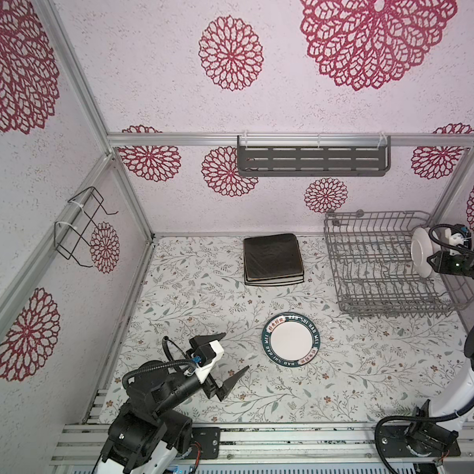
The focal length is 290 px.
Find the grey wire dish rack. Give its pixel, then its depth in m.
(371, 253), 1.180 m
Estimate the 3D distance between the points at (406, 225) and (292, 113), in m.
0.685
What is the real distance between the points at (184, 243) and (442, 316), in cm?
99.4
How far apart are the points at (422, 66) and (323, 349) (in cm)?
85.4
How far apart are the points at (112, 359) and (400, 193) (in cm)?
116.4
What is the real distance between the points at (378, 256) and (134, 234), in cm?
98.0
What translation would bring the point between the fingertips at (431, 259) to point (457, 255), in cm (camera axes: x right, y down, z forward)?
1.1, -0.9, -11.7
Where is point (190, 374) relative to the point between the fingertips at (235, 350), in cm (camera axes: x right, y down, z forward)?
-7.3, 1.4, -10.9
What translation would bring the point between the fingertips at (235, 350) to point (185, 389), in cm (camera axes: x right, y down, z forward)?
-8.7, 4.8, -9.4
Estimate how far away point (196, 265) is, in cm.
113.8
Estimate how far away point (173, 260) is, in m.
1.156
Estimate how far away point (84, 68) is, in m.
0.804
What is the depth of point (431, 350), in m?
0.917
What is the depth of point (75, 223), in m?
0.781
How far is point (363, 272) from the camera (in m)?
1.106
